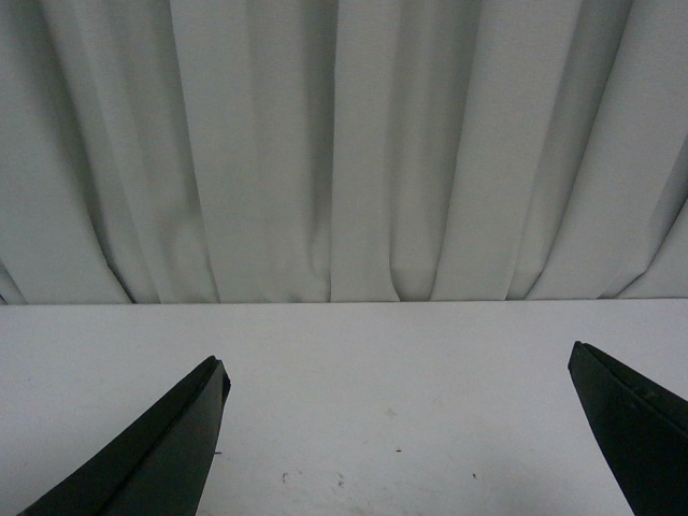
Tell me the distance between the point at x=343, y=252 and the table at pixel x=376, y=355. A rough figure will do. 124 millimeters
Can you tell how far the point at x=141, y=353 is from the camera? A rough figure will do. 495 millimeters
Based on this photo, what's the distance between the point at x=499, y=53 and the point at x=249, y=272? A rough figure will do. 357 millimeters
From the point at x=444, y=360, how far is the point at x=29, y=409? A rough figure will do. 433 millimeters
Is the table at pixel x=376, y=355 less than 300 millimeters from the camera? Return a boolean. false
For this photo, is the point at x=444, y=360 or the point at x=499, y=53 closer to the camera? the point at x=499, y=53
Find out if the point at x=249, y=272 is farther than 1000 millimeters from the camera
Return a boolean. false
Estimate depth: the point at x=72, y=214. A rough figure will do. 484 millimeters
